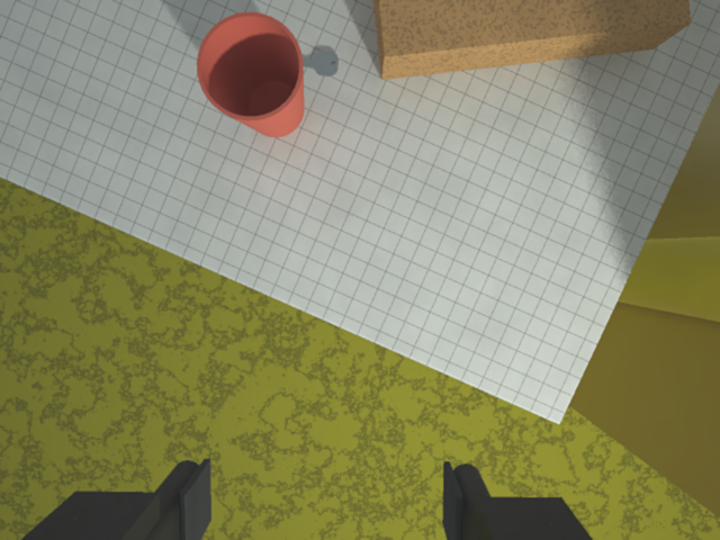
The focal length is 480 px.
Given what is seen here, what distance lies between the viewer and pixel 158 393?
4.366 ft

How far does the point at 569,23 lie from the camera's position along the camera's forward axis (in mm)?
396

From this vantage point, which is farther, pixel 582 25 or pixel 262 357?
pixel 262 357

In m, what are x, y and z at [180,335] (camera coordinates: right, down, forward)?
(-0.499, 0.183, 1.324)

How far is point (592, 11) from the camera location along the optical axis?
0.396 meters

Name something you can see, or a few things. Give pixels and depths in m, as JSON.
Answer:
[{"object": "key", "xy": [323, 63], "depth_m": 0.446}, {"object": "cup", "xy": [253, 72], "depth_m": 0.423}]

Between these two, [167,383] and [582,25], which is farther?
[167,383]

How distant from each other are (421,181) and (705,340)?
361 millimetres

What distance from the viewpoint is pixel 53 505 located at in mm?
1345

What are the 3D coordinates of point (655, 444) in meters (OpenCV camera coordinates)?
(0.324, 0.192, 0.522)

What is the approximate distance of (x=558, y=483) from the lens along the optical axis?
133.7 cm

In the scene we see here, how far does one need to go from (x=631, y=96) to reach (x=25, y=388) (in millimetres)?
1563

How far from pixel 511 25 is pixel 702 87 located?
20.6 cm

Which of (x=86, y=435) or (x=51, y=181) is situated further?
(x=86, y=435)

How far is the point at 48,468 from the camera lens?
134.1 cm

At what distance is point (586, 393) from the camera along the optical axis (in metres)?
0.688

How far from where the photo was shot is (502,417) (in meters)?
1.330

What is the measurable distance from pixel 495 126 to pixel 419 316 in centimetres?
19.5
